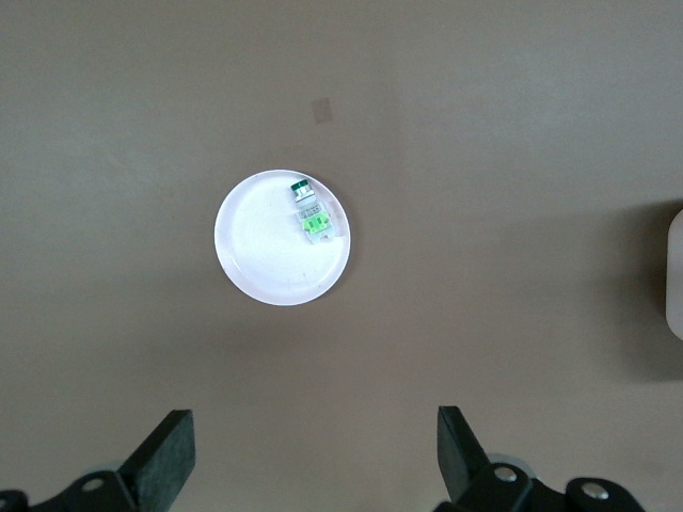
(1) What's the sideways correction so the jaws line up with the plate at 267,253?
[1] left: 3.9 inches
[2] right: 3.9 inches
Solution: 1
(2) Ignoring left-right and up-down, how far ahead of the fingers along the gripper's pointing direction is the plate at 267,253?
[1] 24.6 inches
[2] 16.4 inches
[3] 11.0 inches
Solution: 2
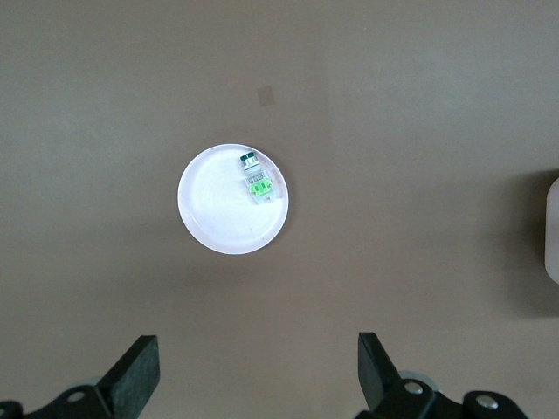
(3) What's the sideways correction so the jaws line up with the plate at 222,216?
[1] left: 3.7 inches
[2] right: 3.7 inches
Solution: 1
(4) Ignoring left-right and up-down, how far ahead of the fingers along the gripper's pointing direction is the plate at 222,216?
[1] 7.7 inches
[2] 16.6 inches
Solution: 2
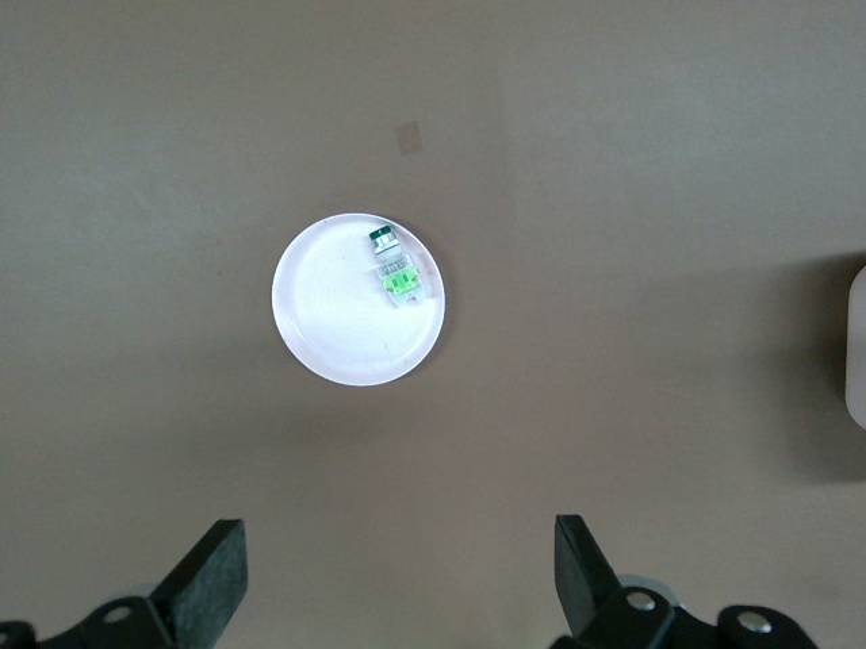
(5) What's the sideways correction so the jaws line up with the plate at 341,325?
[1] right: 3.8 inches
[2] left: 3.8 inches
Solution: 2
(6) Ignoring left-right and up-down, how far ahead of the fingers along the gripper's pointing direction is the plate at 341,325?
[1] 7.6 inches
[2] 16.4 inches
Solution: 2
